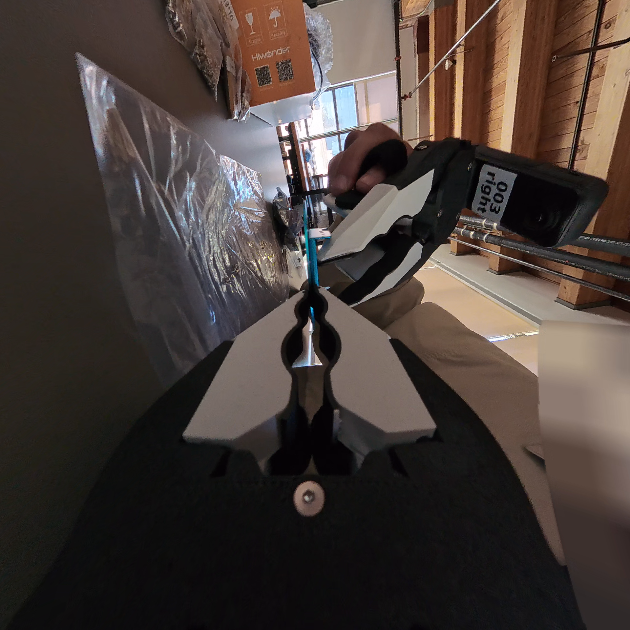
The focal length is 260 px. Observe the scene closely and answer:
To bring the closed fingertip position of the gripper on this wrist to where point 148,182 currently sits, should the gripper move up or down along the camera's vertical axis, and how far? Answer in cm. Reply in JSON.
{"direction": "up", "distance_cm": 2.9}

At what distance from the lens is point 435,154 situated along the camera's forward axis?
0.557 feet

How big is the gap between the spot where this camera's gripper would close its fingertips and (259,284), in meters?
0.12

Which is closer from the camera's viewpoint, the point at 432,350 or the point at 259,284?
the point at 259,284

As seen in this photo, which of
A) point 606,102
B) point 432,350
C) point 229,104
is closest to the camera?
point 229,104

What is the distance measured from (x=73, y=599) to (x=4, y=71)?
0.11 metres

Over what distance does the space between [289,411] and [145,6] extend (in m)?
0.21

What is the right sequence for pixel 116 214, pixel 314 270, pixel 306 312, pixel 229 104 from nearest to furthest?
1. pixel 116 214
2. pixel 306 312
3. pixel 314 270
4. pixel 229 104

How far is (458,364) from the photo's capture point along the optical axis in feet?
1.07

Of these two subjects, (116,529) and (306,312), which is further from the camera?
(306,312)

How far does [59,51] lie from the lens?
3.14 inches

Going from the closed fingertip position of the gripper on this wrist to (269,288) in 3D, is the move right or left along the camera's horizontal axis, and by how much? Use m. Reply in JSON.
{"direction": "left", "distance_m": 0.051}

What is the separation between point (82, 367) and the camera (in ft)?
0.23

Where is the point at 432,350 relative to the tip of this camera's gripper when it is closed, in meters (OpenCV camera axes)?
(0.156, 0.062, 0.196)

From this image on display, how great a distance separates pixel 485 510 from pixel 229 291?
16.6cm

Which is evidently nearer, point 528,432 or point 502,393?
point 528,432

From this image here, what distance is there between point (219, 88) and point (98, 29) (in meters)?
0.17

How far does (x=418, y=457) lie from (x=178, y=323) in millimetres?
98

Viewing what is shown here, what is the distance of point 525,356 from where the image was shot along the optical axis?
222.7 cm

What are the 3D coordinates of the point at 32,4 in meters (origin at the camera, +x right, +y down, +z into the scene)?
(-0.079, -0.087, 0.074)

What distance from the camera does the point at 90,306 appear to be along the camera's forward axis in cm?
7.6

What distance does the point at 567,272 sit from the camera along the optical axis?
2.69 metres

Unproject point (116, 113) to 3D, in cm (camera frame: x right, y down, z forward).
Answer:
(-5.4, -5.5, 7.2)

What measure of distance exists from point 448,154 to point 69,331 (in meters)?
0.22

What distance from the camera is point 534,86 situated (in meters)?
2.86

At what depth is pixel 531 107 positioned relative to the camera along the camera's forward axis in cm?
293.7

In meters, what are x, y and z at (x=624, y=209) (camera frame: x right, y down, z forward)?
(2.613, -0.888, 2.233)
